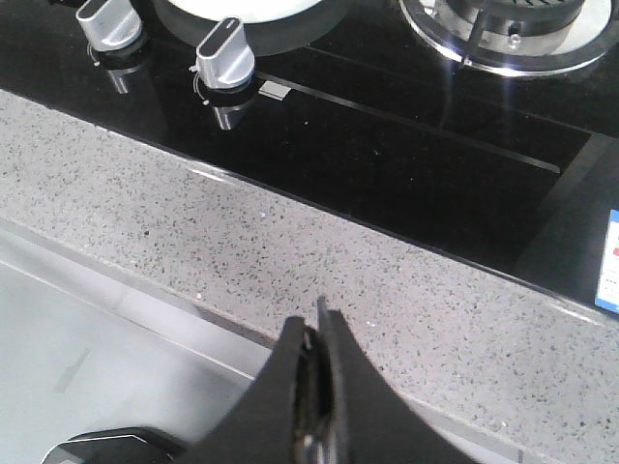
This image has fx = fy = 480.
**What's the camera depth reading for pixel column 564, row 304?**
Approx. 27 cm

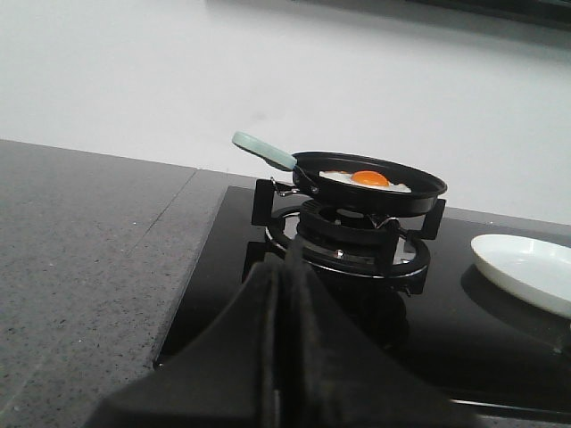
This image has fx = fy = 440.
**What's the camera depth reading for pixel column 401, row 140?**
Approx. 73 cm

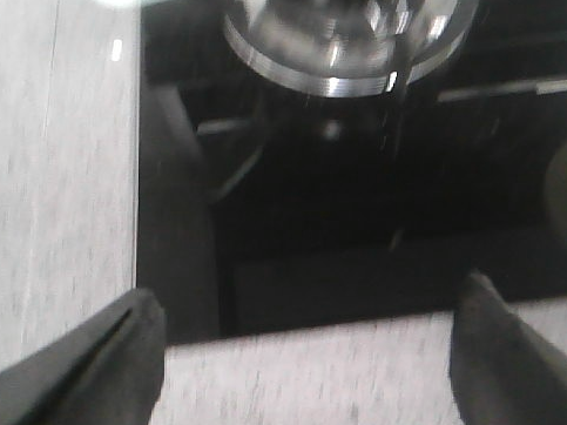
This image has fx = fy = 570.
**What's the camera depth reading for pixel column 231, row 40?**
Approx. 39 cm

